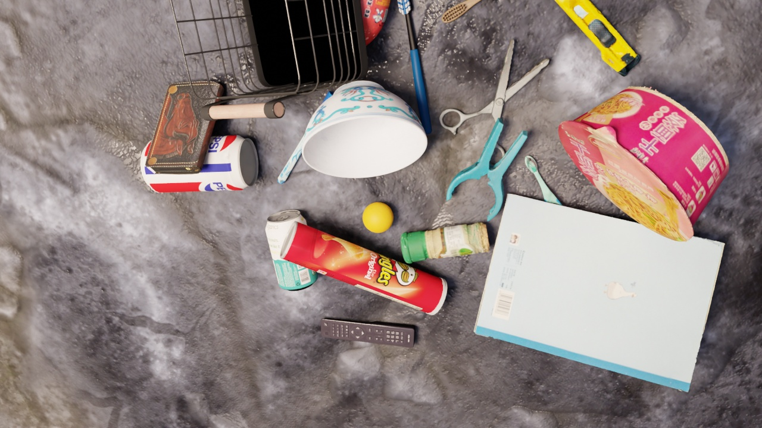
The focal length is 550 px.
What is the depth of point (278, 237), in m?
0.709
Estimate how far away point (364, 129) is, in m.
0.604
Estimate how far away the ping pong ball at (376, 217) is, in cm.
70.9
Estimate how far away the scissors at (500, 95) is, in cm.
65.6
